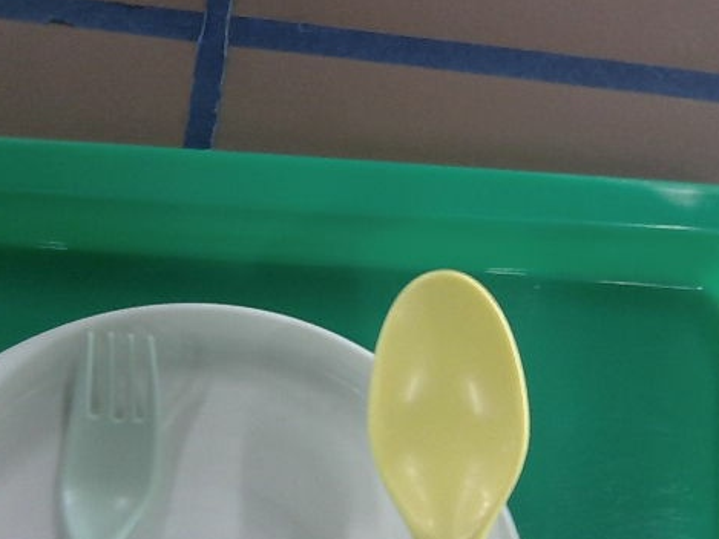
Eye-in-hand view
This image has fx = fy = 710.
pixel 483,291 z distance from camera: 163 millimeters
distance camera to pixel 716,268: 202 millimeters
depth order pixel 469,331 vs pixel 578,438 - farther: pixel 578,438
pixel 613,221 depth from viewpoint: 185 millimeters
